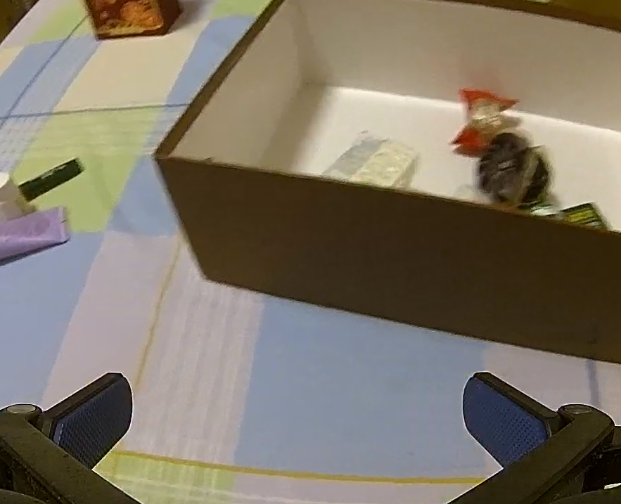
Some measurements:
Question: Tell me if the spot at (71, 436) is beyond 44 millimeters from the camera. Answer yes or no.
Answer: yes

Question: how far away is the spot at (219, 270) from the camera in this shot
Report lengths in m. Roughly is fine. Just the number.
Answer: 0.35

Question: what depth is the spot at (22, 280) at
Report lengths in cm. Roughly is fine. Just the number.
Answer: 39

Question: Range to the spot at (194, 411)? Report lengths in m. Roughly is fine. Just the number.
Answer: 0.31

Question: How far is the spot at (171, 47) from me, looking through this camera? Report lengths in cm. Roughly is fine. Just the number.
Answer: 59

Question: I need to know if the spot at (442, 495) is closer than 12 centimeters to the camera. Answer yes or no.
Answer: no

